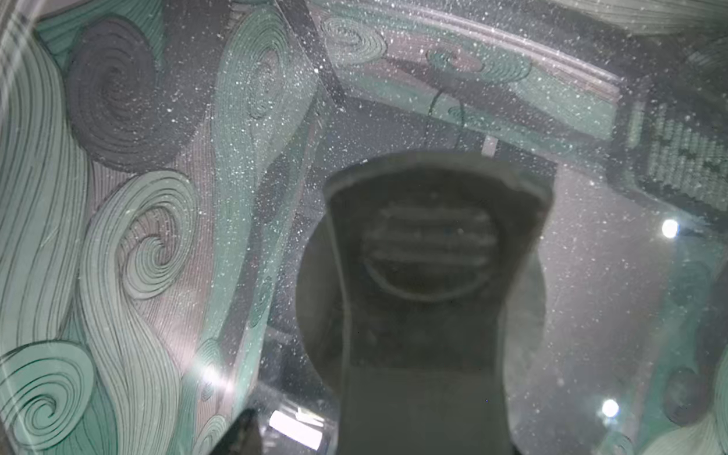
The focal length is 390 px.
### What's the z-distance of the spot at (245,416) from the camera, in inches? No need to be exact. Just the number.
4

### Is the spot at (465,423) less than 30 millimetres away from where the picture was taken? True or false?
False

